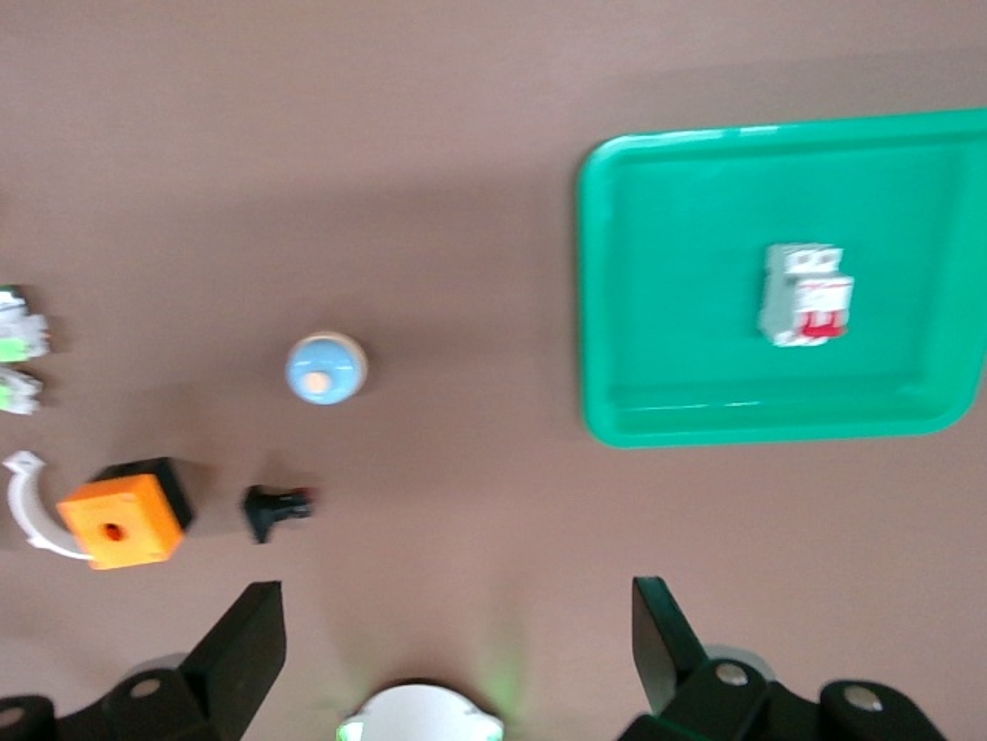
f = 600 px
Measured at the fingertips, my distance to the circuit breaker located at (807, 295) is 38.2 cm.
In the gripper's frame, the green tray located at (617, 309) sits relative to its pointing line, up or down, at 7.3 cm up.
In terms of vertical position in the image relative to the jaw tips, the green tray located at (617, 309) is further up.
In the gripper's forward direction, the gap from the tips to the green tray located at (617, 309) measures 36.2 cm.
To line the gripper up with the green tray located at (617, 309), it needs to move 11.8 cm to the right.
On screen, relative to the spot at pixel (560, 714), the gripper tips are higher.
